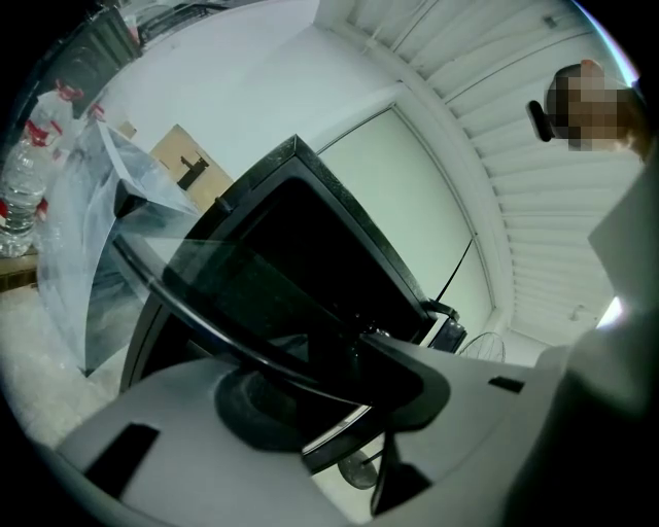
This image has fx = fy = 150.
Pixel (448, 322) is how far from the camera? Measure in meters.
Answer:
Roughly 0.222 m.
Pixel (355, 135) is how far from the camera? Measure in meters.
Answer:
Roughly 1.011 m.
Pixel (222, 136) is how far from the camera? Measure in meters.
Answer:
Roughly 0.608 m.
